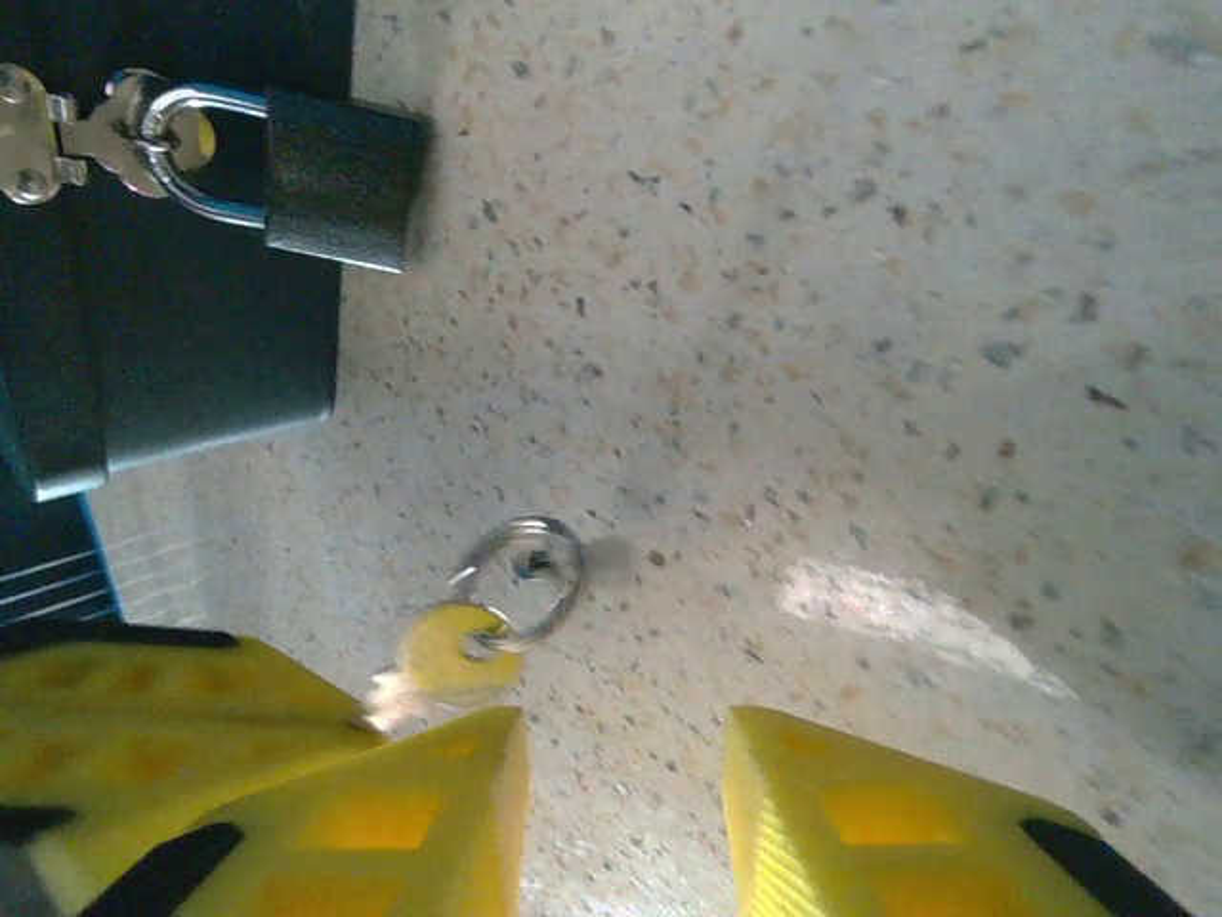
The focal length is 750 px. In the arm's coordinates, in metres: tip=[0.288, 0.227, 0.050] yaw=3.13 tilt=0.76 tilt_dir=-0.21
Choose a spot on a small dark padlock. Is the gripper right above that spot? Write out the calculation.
Small dark padlock: pixel (346, 176)
Spot straight below the gripper: (797, 619)
Offset right in the picture: about -0.092 m
Offset up in the picture: about 0.071 m
Picture right, in the arm's axes = (cos(yaw), sin(yaw)) = (cos(3.13), sin(3.13)) = (-1.000, 0.012)
Picture up, in the arm's axes = (-sin(yaw), cos(yaw)) = (-0.012, -1.000)
Move = offset right * picture right + offset up * picture up = -0.092 * (-1.000, 0.012) + 0.071 * (-0.012, -1.000) = (0.091, -0.072) m
Target = tip + move = (0.288, 0.227) + (0.091, -0.072) = (0.379, 0.155) m
Length of the move = sqrt(0.091^2 + (-0.072)^2) = 0.116 m
Lined up (within 0.02 m)? 0.116 >= 0.02, so no
